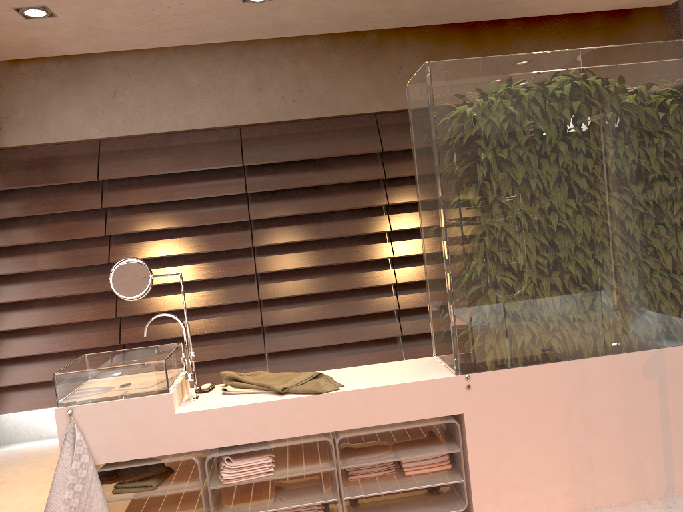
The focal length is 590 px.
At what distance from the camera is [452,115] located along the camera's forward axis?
2.23 m

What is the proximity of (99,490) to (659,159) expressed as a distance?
246 cm

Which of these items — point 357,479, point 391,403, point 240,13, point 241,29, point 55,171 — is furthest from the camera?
point 55,171

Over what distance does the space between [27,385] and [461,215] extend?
11.2 ft

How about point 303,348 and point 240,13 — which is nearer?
point 240,13

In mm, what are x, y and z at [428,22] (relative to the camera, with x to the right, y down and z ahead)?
(579, -1555, 3934)

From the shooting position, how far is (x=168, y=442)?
220cm

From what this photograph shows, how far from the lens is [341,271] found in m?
4.26

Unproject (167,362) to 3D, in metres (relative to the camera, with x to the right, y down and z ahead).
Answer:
(-0.65, 0.40, 2.22)

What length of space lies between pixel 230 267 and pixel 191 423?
2035 mm

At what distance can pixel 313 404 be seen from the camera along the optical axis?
2242 mm

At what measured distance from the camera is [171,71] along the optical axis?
13.4 ft

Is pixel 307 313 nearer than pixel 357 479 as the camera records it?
No

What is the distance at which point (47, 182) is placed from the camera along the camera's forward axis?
3989 mm

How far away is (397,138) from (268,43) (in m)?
1.12

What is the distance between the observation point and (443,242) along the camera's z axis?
2.26m

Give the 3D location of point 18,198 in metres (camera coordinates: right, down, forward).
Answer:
(-2.21, -0.39, 4.04)

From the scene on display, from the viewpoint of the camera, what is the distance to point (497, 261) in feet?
7.47

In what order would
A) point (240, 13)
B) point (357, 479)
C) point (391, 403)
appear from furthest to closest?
point (240, 13) > point (357, 479) > point (391, 403)

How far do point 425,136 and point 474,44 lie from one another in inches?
91.0

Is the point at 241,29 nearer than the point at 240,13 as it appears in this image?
No

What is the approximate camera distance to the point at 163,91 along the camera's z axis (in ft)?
13.4

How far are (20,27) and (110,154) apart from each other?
103 cm
